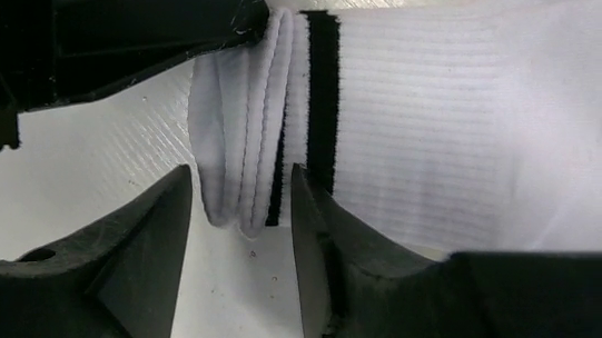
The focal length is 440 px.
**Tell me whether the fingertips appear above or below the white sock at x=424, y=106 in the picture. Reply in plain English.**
The fingertips appear below the white sock at x=424, y=106 in the picture.

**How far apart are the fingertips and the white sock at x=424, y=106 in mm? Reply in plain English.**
Estimated at 65 mm.

